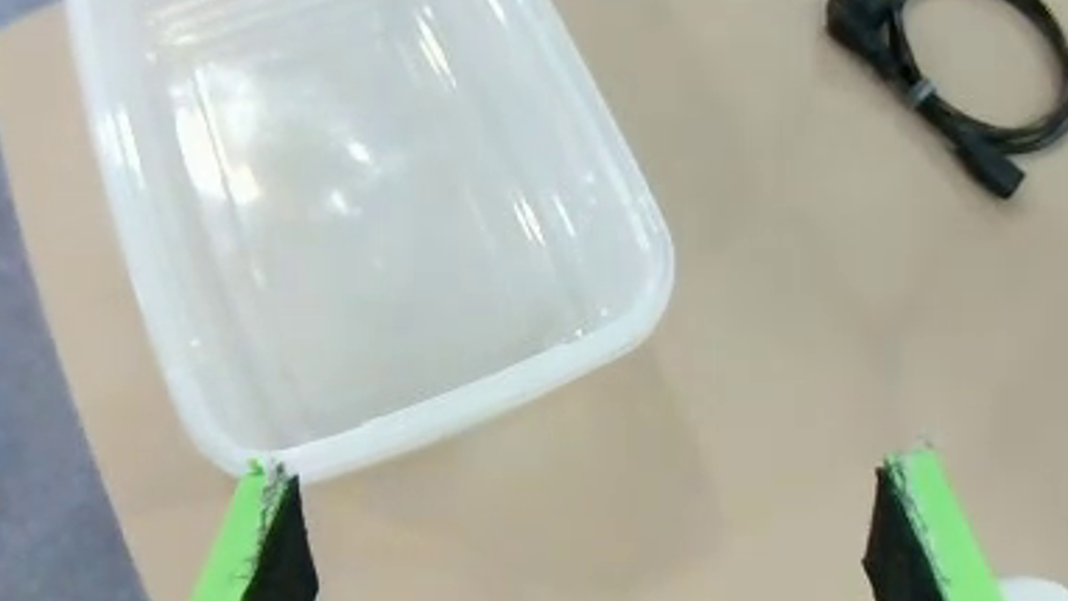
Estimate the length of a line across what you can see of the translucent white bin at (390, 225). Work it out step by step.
True size ≈ 21.2 cm
Edges: (113, 208), (577, 53)
Size in the image = √((577 − 113)² + (208 − 53)²) = 489 px
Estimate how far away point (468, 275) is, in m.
0.51
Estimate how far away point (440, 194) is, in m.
0.53
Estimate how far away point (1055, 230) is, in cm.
59.0
